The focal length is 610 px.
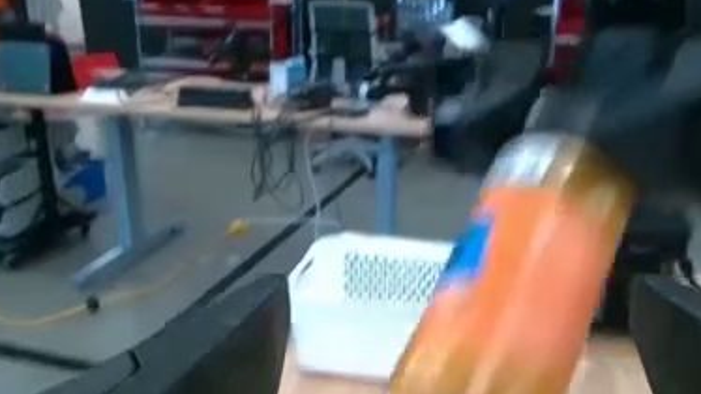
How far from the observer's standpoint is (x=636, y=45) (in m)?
0.238

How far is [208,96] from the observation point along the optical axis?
2201mm

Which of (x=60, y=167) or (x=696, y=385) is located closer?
(x=696, y=385)

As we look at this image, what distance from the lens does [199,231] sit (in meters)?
3.162

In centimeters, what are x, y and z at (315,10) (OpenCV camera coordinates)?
(-20.2, -114.5, 376.7)

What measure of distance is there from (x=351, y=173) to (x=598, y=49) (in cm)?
370.5

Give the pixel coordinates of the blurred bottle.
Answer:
[514, 299]

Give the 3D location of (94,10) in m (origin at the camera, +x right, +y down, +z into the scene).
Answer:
(-1.958, -1.441, 4.885)

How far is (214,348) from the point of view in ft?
0.258

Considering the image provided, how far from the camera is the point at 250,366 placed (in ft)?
0.293

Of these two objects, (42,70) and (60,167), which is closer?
(42,70)

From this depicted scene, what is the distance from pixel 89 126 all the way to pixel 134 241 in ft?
2.693

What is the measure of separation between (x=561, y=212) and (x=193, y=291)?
254.4 centimetres

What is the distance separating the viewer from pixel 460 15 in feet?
13.494

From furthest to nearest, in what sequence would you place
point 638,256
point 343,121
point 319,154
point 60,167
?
point 319,154, point 60,167, point 343,121, point 638,256

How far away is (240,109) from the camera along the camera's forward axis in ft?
6.978

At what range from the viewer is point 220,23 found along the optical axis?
4.622m

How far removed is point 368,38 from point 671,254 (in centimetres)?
327.1
